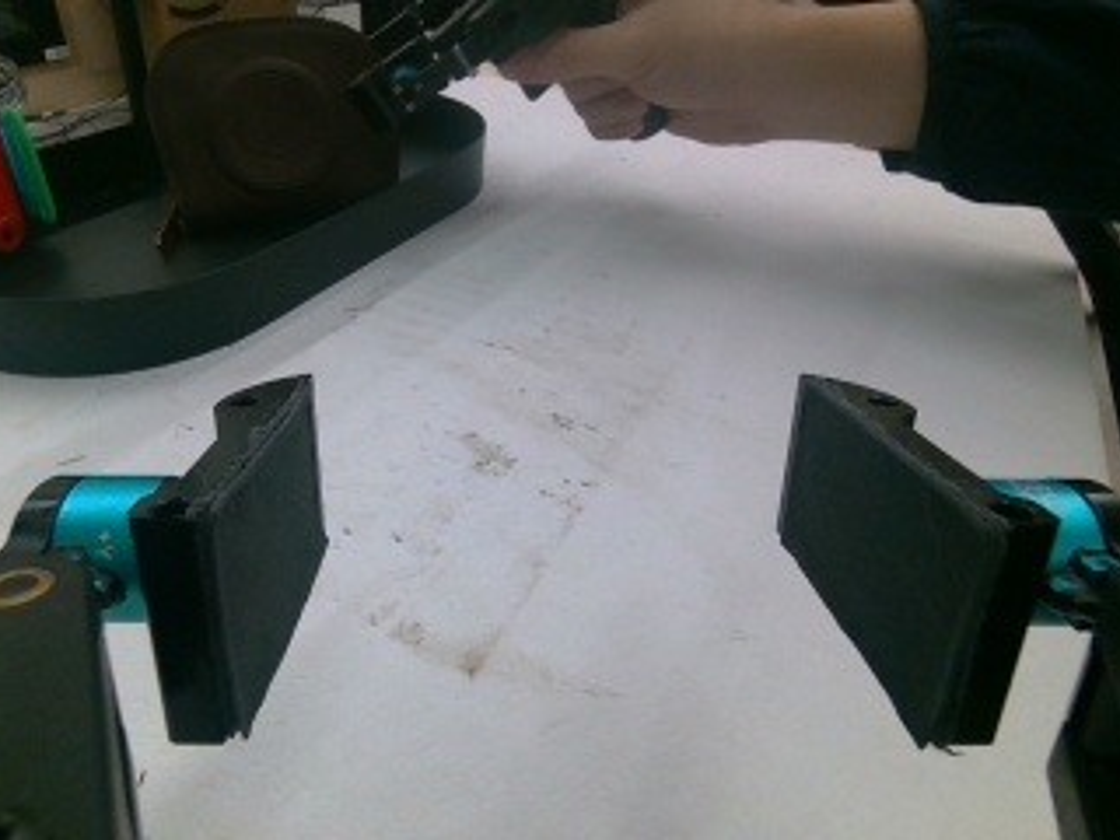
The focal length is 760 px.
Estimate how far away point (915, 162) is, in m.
0.330
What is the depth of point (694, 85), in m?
0.331
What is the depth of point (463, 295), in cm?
32.0
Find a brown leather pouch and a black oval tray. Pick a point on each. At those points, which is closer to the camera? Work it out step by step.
Brown leather pouch: pixel (271, 152), depth ≈ 33.2 cm
Black oval tray: pixel (75, 306), depth ≈ 24.3 cm
Depths: 24.3 < 33.2
Answer: black oval tray
